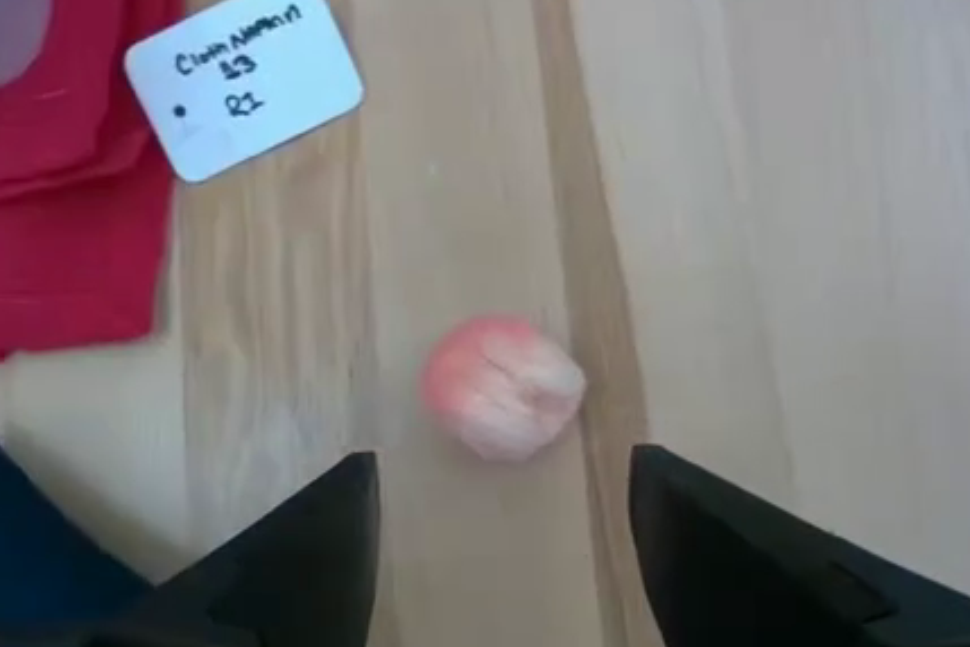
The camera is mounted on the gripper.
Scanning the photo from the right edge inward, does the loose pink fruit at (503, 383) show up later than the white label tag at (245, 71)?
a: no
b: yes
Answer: a
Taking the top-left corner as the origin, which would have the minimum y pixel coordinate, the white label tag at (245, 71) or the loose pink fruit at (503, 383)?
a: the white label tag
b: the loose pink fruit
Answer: a
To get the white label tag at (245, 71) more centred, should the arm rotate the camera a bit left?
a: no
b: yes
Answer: b
